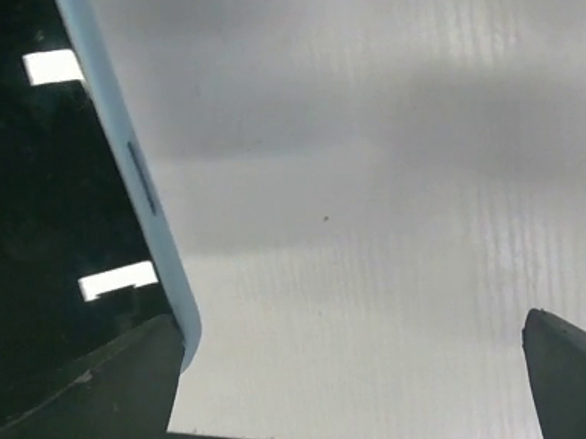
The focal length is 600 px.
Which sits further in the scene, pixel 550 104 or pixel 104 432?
pixel 550 104

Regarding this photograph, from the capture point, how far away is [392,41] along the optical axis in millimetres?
216

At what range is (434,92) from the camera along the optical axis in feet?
0.706

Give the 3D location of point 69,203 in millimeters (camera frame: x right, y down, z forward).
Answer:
(-55, -4, 154)

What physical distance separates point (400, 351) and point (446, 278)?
4.2cm

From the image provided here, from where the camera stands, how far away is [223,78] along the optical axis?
0.806 ft

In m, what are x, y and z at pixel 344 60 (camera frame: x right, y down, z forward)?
(0.020, -0.060, 0.225)

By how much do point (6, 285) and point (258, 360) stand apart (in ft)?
0.488

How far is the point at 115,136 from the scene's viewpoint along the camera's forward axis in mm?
149

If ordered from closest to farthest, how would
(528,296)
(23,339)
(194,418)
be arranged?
1. (23,339)
2. (528,296)
3. (194,418)

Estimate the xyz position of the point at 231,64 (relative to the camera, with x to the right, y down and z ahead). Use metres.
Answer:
(-0.024, -0.061, 0.243)

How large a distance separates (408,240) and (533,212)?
0.163ft

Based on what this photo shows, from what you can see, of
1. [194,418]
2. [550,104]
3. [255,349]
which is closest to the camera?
[550,104]

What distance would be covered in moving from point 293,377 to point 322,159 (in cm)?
10.9

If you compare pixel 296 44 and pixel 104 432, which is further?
pixel 296 44

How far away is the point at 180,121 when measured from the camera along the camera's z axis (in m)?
0.259

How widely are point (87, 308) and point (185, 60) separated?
12.6cm

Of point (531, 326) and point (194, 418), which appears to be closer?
point (531, 326)

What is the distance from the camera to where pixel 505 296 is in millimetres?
226

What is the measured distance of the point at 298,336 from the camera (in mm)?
274

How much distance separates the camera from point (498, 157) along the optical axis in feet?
0.696

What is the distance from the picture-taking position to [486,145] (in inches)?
8.37

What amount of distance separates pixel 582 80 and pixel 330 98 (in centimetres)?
9.1
